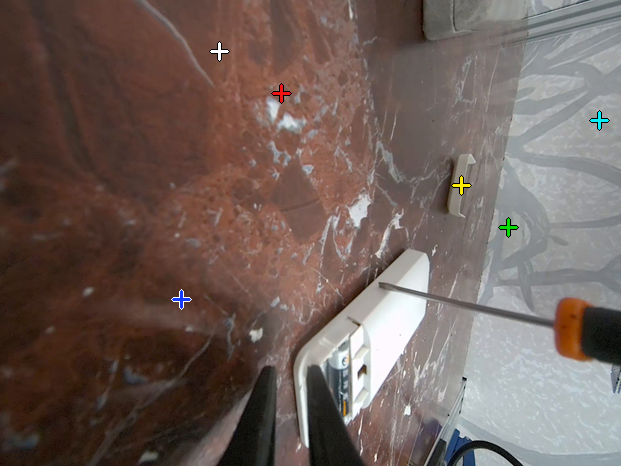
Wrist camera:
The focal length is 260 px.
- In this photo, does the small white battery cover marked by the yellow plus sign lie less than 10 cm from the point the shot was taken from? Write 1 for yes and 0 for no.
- 0
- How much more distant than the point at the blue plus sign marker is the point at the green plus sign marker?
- 53.5 cm.
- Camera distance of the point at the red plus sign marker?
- 8.6 cm.
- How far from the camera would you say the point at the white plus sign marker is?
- 6.8 cm.
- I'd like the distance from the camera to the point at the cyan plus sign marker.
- 52.8 cm.
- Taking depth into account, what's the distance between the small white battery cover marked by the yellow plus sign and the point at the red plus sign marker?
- 23.7 cm.
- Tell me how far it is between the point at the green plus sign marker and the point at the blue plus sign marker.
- 70.9 cm.
